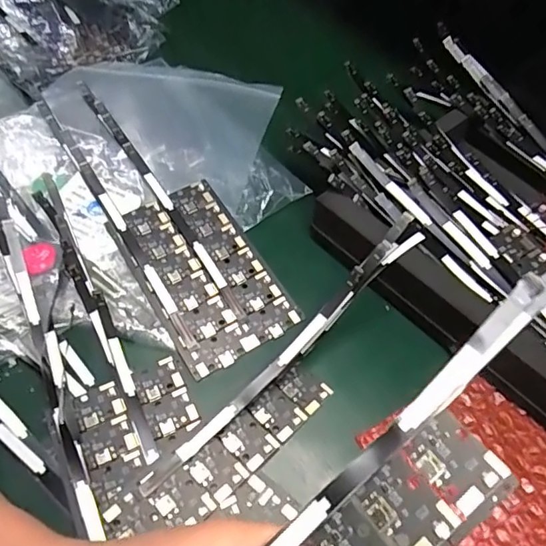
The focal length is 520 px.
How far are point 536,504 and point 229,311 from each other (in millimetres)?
197

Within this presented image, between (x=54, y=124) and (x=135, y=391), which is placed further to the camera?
(x=54, y=124)

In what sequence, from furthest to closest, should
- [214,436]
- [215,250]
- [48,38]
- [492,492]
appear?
[48,38] → [215,250] → [214,436] → [492,492]

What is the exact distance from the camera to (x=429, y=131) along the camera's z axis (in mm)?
384

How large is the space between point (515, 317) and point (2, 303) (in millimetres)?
293

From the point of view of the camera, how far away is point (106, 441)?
0.917 feet

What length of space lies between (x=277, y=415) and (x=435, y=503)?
132mm

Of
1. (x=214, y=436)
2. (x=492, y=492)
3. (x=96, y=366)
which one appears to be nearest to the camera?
(x=492, y=492)

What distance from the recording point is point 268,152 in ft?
1.331

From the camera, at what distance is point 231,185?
1.263ft

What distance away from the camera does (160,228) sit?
1.172 ft

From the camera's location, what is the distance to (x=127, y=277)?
339 mm

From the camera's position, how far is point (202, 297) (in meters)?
0.332

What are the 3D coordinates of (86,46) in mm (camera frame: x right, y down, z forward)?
(-181, -220, 502)

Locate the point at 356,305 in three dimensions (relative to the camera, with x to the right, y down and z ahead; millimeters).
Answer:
(53, 21, 328)

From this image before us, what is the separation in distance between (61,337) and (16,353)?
0.089 feet

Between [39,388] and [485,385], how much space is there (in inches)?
10.25

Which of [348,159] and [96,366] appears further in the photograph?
[348,159]

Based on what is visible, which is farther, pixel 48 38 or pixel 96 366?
pixel 48 38

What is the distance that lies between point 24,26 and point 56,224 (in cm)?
29.8

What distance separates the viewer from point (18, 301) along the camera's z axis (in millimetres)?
326

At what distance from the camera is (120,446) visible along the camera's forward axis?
0.279 metres

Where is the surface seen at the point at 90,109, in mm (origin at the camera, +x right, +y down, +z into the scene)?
(-154, -137, 433)
